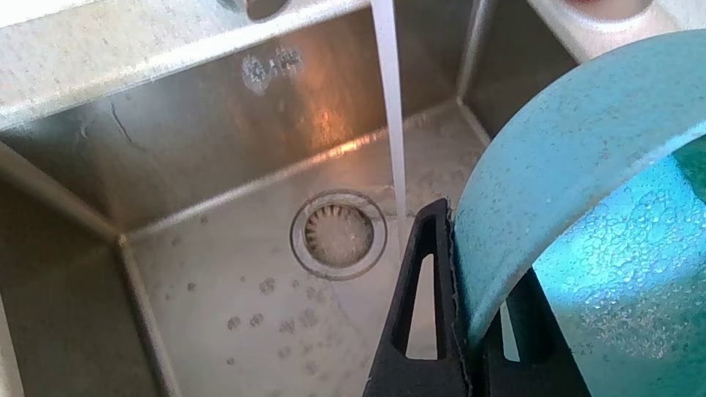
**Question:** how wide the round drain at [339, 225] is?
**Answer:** Around 11.7 centimeters, I'd say.

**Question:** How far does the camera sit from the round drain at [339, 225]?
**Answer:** It's 58.4 centimeters away.

